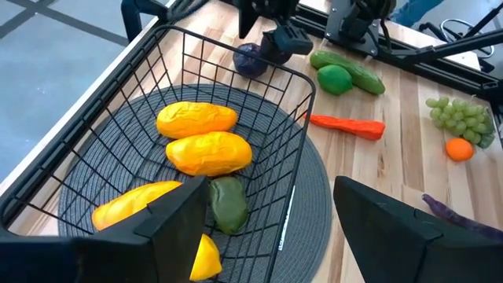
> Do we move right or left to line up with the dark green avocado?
left
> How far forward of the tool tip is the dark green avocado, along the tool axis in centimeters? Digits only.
16.9
